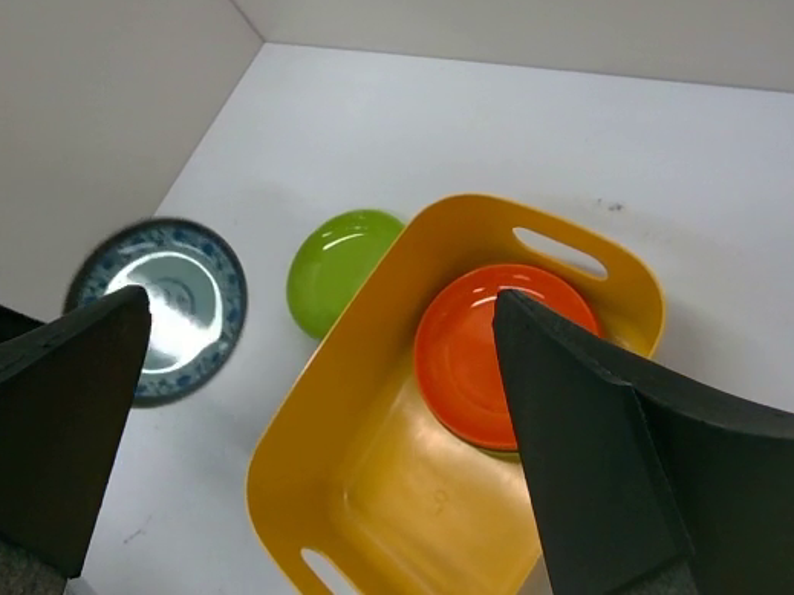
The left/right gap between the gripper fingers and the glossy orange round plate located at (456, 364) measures 10.2 centimetres to the right.
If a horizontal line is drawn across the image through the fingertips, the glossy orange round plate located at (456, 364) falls below it.
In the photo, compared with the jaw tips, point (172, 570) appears lower.
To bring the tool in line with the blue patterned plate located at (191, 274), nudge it left.
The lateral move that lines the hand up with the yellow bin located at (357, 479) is 1.8 centimetres to the right.
